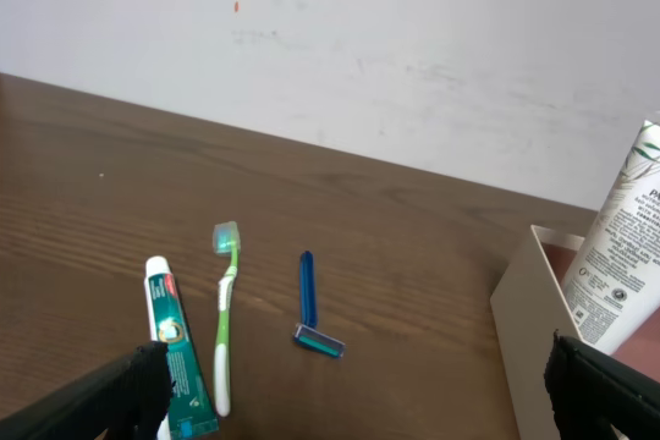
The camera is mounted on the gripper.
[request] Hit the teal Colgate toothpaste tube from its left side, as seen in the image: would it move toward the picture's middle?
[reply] yes
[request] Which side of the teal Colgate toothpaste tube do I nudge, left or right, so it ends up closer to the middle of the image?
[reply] left
